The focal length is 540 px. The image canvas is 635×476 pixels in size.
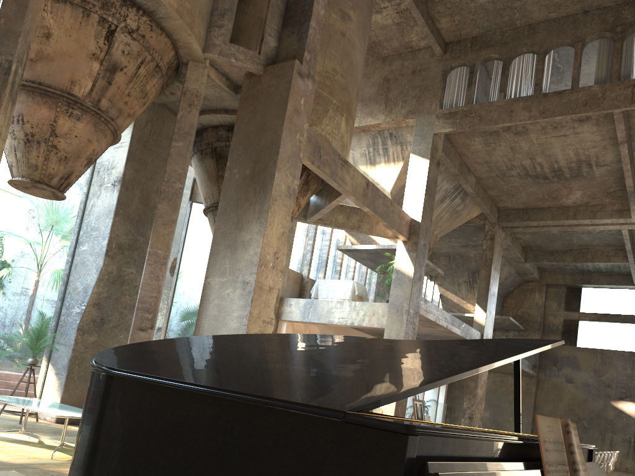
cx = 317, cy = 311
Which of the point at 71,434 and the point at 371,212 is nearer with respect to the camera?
the point at 71,434

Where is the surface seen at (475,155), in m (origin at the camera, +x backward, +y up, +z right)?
(-17.08, 4.90, 4.97)

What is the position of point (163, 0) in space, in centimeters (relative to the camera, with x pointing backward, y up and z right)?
(-768, 439, -217)

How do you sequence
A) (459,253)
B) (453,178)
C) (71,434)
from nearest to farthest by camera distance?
1. (71,434)
2. (453,178)
3. (459,253)

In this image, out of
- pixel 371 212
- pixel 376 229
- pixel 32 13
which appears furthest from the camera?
pixel 376 229

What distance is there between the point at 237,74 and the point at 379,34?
7.89 metres

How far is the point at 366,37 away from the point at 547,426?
43.3 feet

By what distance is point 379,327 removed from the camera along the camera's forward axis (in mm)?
15108

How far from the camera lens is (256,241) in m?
8.38

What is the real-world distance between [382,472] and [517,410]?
1.16 m

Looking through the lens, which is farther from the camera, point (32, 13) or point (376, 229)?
point (376, 229)

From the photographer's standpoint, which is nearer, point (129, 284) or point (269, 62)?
point (269, 62)

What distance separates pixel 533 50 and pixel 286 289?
9598mm

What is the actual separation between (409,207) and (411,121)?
8.98ft

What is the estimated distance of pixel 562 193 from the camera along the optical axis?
18769mm

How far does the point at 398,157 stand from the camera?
16552 mm

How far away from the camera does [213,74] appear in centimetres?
932

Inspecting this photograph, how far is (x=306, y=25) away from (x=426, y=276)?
61.3ft

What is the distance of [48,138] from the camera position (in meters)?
7.95

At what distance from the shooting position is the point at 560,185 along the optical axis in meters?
18.2

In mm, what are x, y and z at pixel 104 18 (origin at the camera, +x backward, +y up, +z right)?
(-7665, 4120, -2996)

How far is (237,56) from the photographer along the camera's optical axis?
29.1 ft

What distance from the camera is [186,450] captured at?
41.5 inches
